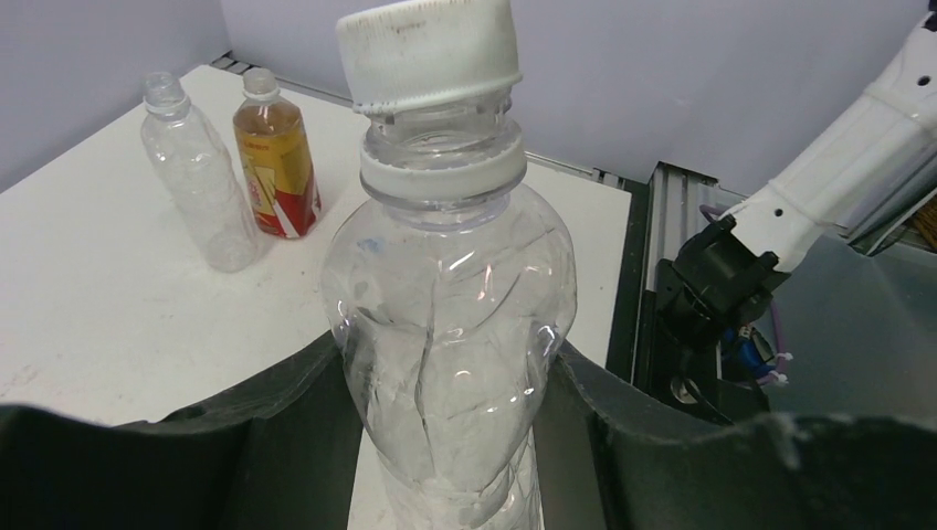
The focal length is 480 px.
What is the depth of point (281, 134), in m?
0.449
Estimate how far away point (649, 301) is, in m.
0.553
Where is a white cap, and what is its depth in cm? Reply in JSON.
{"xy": [428, 50], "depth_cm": 6.7}
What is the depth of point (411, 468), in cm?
10.8
